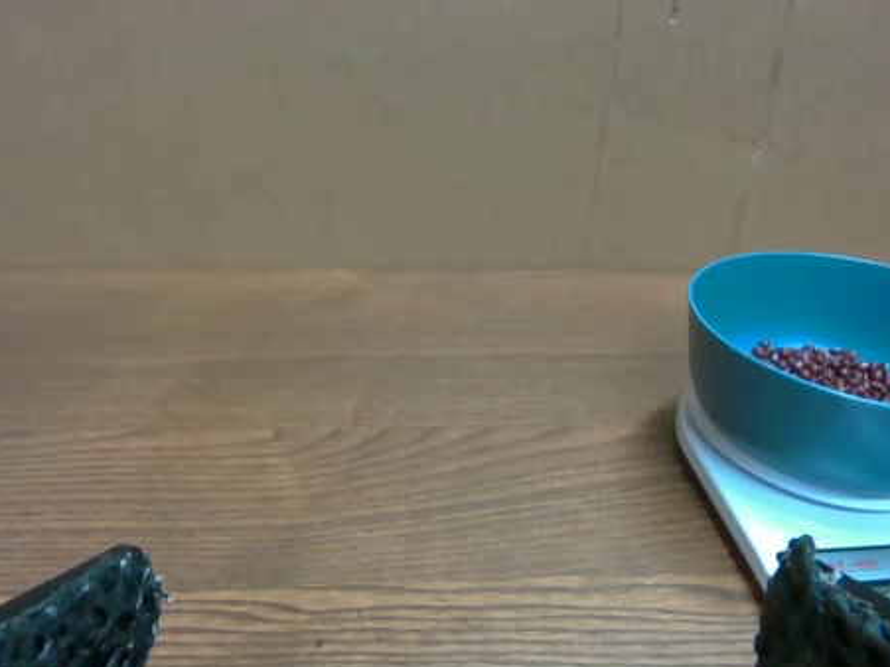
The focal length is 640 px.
Centering the tool tip on the bowl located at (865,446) calls for a sideways translation of 17 cm right.
Measured from the camera, the bowl is 27 cm away.
